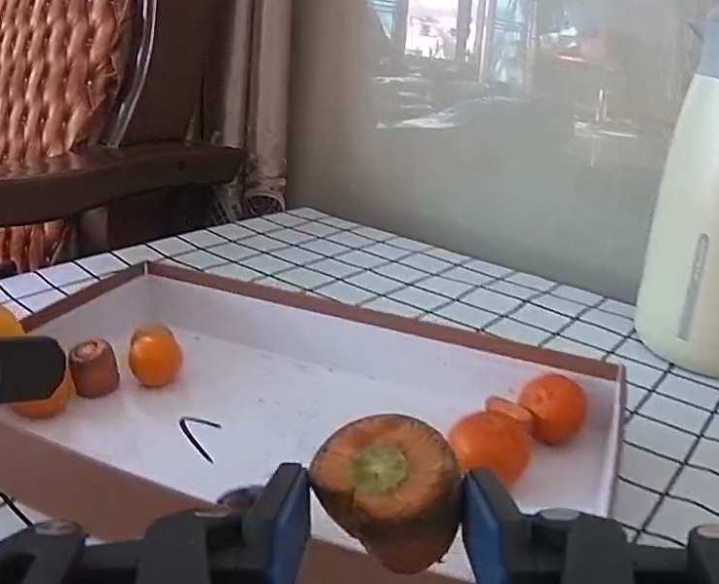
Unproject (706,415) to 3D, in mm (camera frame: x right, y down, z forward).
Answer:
(229, 81, 439)

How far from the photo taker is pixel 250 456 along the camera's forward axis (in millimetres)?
364

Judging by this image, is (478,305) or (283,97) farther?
(283,97)

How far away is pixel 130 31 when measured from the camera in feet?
2.51

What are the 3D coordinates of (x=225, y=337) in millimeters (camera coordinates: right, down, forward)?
(-91, 31, 488)

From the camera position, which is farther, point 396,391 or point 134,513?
point 396,391

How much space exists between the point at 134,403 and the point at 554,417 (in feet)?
0.78

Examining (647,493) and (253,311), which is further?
(253,311)

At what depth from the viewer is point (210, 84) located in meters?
0.87

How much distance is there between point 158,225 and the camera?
2.638 ft

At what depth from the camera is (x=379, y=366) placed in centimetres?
45.0

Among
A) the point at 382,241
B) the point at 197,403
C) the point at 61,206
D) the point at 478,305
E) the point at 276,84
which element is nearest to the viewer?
the point at 197,403

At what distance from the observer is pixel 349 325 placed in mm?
451

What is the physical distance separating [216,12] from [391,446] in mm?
784

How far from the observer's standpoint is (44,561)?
0.08 metres

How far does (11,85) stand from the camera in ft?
2.94

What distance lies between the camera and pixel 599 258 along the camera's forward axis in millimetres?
674

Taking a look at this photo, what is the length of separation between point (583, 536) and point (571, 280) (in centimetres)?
63.7

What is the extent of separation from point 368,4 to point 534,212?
30.6 cm

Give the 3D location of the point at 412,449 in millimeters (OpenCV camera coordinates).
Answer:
(10, 31, 143)

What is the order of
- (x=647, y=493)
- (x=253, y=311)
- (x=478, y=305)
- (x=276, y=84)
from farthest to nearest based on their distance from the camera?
(x=276, y=84)
(x=478, y=305)
(x=253, y=311)
(x=647, y=493)

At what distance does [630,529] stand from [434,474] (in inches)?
9.35

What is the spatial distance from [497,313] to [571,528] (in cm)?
50.2
